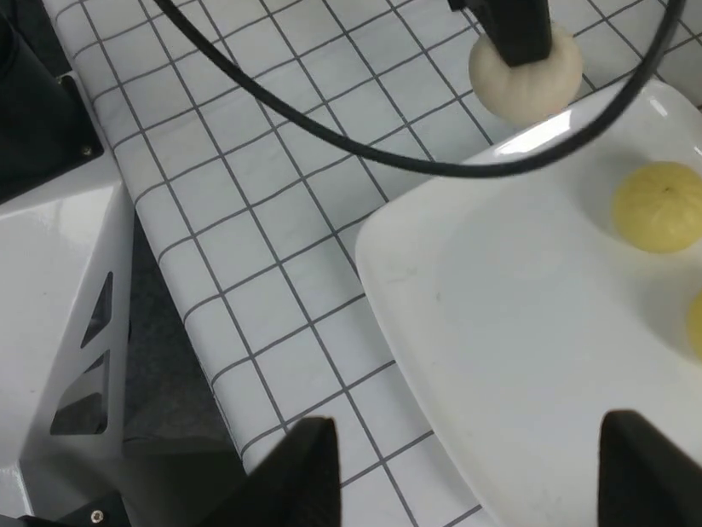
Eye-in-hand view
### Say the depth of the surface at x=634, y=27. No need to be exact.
Roughly 53 cm from the viewpoint.

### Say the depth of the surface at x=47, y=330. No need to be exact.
Roughly 58 cm from the viewpoint.

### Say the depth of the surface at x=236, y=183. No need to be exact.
Roughly 54 cm from the viewpoint.

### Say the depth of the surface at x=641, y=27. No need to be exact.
Roughly 53 cm from the viewpoint.

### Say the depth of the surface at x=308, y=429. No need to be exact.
Roughly 11 cm from the viewpoint.

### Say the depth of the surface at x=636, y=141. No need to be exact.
Roughly 48 cm from the viewpoint.

